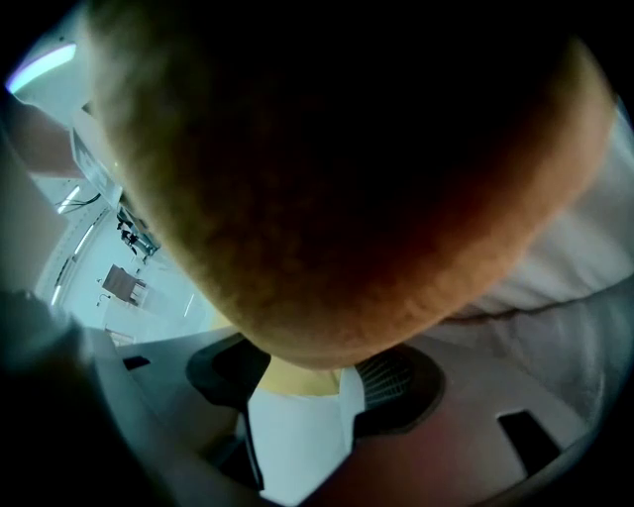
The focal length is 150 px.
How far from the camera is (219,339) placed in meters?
0.060

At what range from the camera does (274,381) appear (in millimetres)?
187

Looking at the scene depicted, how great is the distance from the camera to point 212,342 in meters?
0.055

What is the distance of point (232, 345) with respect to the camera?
57 mm

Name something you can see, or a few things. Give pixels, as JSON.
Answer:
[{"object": "cushion", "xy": [337, 178]}]
